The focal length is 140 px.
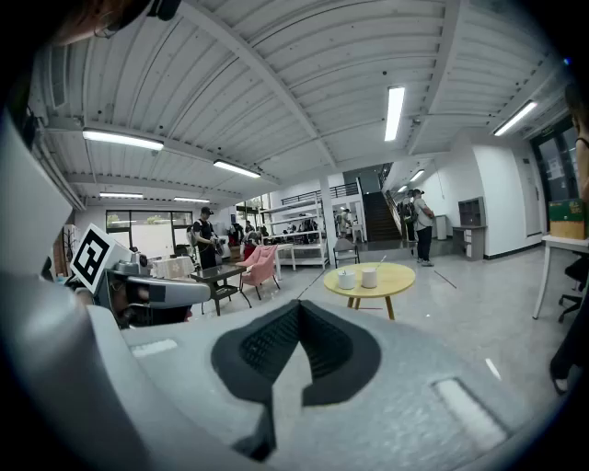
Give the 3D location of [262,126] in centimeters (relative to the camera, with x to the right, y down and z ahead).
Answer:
(-61.1, -185.7, 205.5)

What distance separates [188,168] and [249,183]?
82.32 inches

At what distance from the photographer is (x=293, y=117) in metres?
1.94

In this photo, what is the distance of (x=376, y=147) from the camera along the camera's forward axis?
9.820ft

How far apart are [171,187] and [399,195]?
8925mm

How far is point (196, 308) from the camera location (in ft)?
6.32

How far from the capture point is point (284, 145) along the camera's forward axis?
275.1 centimetres

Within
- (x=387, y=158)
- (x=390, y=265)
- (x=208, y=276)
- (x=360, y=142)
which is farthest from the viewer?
(x=387, y=158)

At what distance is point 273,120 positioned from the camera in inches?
76.57

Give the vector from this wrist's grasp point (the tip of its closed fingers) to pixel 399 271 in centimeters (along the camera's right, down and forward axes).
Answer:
(68.8, 20.9, 68.5)

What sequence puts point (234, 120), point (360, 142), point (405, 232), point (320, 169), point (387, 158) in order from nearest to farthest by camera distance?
1. point (234, 120)
2. point (360, 142)
3. point (387, 158)
4. point (320, 169)
5. point (405, 232)

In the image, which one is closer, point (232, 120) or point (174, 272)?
point (232, 120)

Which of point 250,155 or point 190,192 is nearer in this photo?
point 250,155

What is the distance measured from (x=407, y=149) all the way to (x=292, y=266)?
4.68 metres

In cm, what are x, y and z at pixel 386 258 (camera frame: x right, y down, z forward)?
(250.7, 71.7, 349.9)

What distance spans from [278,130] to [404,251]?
4.36 meters

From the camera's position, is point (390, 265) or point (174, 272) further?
point (174, 272)

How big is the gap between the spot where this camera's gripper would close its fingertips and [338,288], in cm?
74.0

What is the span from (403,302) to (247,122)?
3.58 m

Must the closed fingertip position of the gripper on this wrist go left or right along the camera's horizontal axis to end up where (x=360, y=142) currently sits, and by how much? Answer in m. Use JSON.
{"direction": "right", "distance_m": 1.478}

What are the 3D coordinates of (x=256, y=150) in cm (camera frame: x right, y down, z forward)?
(-91.5, -181.9, 275.7)

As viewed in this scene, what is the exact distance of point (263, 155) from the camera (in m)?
3.01

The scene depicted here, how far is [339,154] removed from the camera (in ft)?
10.97

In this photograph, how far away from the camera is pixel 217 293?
69.45 inches

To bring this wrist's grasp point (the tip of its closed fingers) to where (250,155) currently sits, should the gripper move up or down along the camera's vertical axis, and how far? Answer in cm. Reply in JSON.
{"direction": "up", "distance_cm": 186.1}

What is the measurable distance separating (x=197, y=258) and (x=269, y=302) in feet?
16.37

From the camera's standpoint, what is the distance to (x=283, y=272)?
12.180 feet
